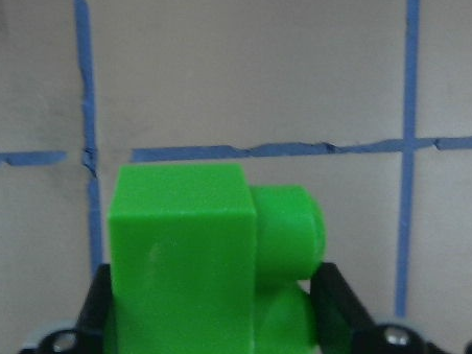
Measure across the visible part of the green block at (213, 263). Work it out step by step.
Physical size ≈ 5.9 cm
Opposite edges: (111, 263), (317, 263)
Apparent size = 317 − 111 = 206 px
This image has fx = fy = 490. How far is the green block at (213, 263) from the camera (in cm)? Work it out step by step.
Depth = focal length × physical size ÷ apparent size = 490 × 5.9 ÷ 206 = 14.0 cm
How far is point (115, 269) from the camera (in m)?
0.131
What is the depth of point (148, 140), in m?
0.352
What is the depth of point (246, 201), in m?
0.133
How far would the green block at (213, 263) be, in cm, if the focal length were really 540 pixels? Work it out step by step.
Depth = focal length × physical size ÷ apparent size = 540 × 5.9 ÷ 206 = 15.5 cm
